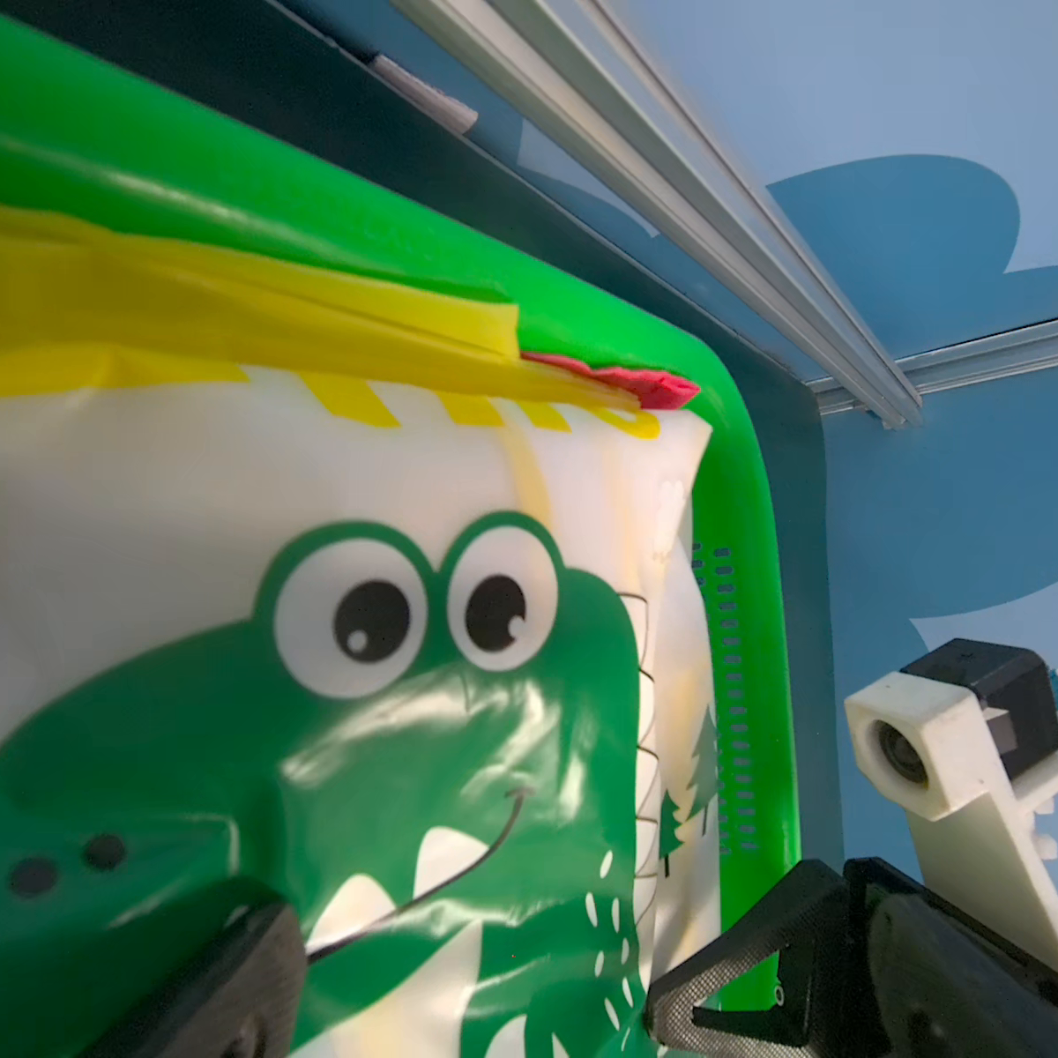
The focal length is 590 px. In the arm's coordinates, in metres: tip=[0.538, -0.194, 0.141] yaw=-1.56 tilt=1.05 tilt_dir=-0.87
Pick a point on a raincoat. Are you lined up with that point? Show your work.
Raincoat: pixel (395, 733)
Where the gripper would land, going straight down: (458, 839)
Error right in the picture: about -0.016 m
Error up in the picture: about 0.021 m
Picture right, in the arm's axes = (cos(yaw), sin(yaw)) = (cos(-1.56), sin(-1.56)) = (0.011, -1.000)
Picture up, in the arm's axes = (-sin(yaw), cos(yaw)) = (1.000, 0.011)
Move = error right * picture right + error up * picture up = -0.016 * (0.011, -1.000) + 0.021 * (1.000, 0.011) = (0.021, 0.016) m
New position = tip + move = (0.538, -0.194) + (0.021, 0.016) = (0.559, -0.178) m
Distance to move = sqrt(0.021^2 + 0.016^2) = 0.026 m
Lined up (within 0.02 m)? 0.026 >= 0.02, so no
